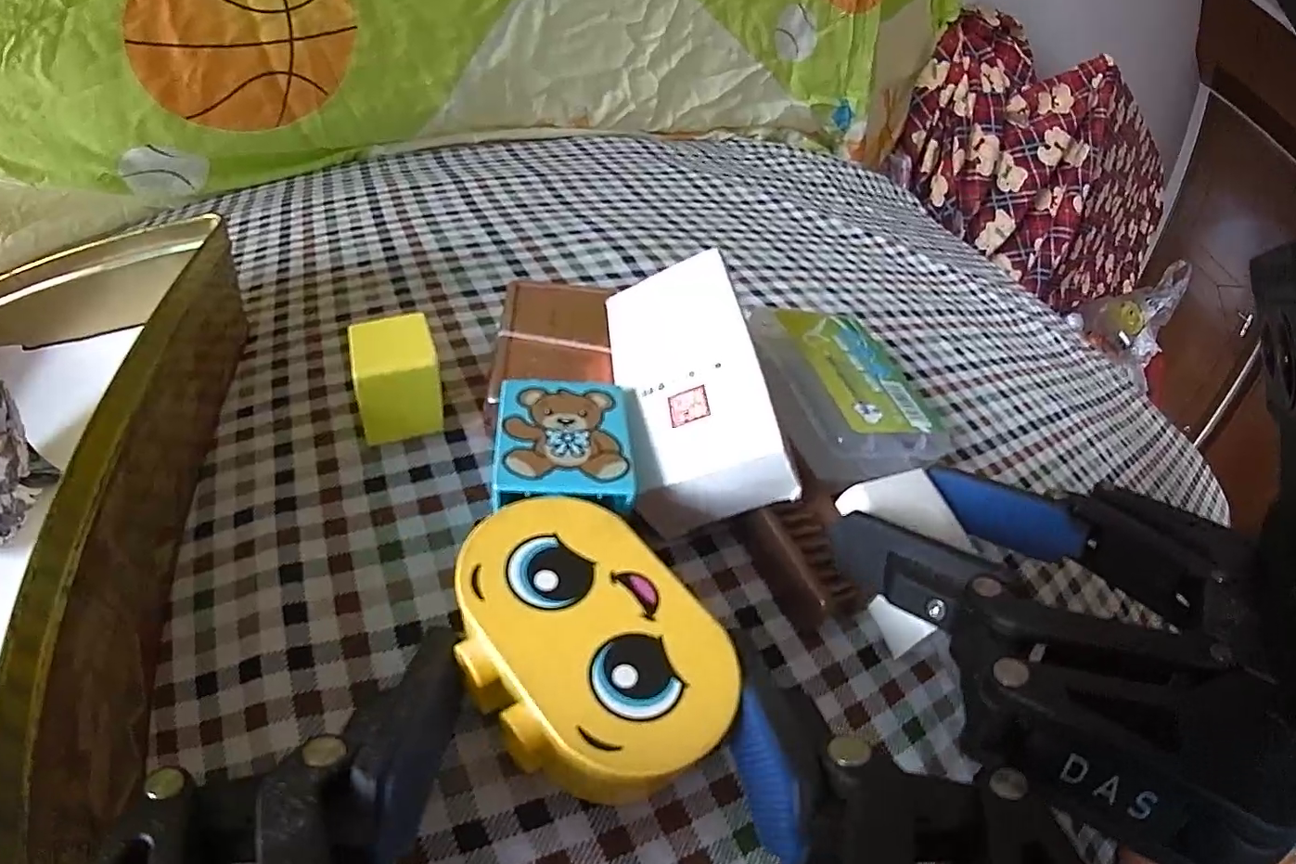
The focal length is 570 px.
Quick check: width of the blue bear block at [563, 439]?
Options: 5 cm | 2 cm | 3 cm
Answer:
3 cm
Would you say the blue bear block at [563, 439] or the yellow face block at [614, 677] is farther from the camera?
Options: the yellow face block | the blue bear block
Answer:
the blue bear block
